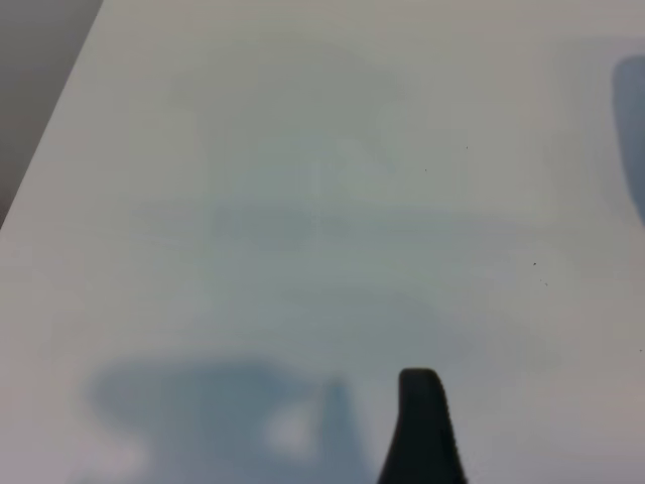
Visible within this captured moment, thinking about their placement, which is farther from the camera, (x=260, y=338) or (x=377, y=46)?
(x=377, y=46)

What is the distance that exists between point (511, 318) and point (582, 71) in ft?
0.812

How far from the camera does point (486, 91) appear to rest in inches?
16.84

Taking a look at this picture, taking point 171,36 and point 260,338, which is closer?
point 260,338

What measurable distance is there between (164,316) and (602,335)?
0.266 m

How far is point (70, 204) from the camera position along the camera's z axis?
0.355 metres

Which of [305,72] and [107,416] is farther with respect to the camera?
[305,72]

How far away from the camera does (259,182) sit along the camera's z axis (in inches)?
14.52

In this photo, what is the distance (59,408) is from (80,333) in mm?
43

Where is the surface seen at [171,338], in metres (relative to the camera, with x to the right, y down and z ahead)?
(-0.093, 0.065, 0.309)

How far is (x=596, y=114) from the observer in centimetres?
42.0

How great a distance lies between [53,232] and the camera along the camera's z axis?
344 mm

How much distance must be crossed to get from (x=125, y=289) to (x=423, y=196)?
8.09 inches

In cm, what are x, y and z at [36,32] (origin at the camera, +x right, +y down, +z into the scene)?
(-29.7, -20.0, 53.5)

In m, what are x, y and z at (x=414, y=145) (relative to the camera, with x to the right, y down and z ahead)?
(0.064, -0.062, 0.390)

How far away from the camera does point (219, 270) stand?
1.091 feet

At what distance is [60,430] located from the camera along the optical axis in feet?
0.929

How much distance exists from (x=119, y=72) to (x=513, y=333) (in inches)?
13.68

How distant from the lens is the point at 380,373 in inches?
11.87

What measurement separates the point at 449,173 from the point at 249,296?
0.551 feet

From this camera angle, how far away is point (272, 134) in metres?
0.385
